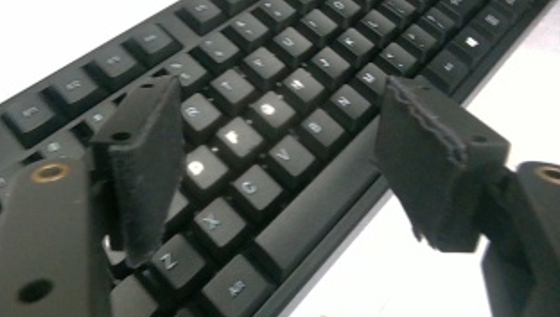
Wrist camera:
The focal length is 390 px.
viewer distance to the surface at column 356, row 172: 6 inches.
the surface at column 559, row 133 distance from viewpoint: 8 inches.
distance from camera to the surface at column 133, row 117: 3 inches.
the surface at column 216, row 215 z-depth: 5 inches.
